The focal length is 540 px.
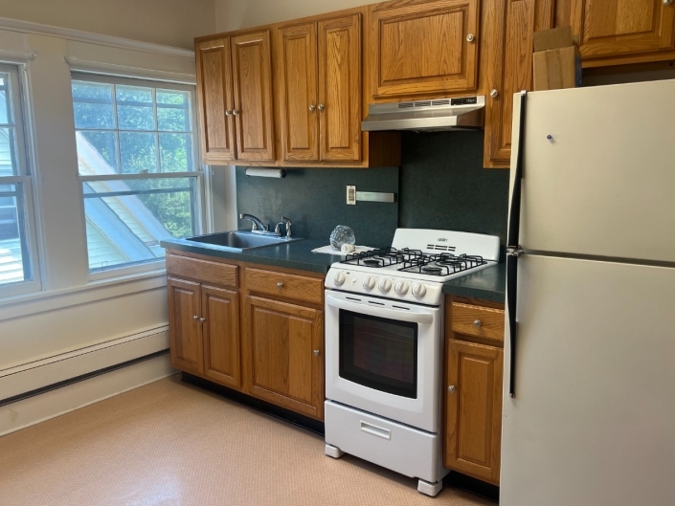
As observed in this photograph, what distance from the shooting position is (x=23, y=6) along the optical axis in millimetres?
2887

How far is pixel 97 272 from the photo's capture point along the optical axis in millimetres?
3374

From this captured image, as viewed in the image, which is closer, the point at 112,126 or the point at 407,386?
the point at 407,386

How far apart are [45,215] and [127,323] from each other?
87 centimetres

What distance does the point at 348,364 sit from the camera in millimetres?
2592

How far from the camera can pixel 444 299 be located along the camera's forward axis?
2256 millimetres

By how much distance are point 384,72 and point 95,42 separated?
1759 mm

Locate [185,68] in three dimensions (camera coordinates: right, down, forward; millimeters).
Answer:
(-1033, -1255, 3652)

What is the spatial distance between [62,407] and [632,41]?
11.3 ft

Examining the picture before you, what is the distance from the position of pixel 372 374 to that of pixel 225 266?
114cm

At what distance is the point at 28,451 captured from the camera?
2778 mm

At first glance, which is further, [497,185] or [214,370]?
[214,370]

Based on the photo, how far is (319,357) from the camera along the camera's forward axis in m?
2.74

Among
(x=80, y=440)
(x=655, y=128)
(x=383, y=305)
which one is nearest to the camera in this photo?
(x=655, y=128)

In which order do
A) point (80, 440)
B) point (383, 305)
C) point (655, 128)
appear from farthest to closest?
point (80, 440) > point (383, 305) > point (655, 128)

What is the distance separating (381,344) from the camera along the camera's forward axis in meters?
2.47

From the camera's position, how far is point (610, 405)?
1794 millimetres

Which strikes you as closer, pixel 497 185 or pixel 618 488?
pixel 618 488

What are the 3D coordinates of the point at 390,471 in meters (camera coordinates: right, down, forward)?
(0.25, 1.05, 2.60)

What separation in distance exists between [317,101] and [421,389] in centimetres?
164

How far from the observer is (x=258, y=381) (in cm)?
307

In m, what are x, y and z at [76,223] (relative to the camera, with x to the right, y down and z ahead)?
(-1.55, -0.18, 3.20)

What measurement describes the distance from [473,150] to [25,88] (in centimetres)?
243
